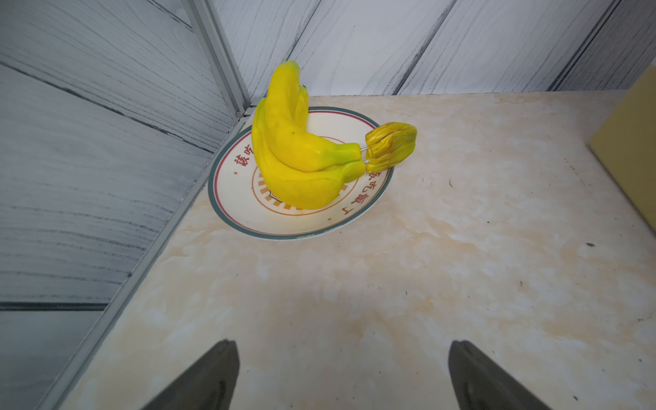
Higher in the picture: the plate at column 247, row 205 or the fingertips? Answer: the plate at column 247, row 205
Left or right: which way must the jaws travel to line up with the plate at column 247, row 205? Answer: left
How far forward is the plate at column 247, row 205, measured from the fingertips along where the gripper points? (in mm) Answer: 146 mm
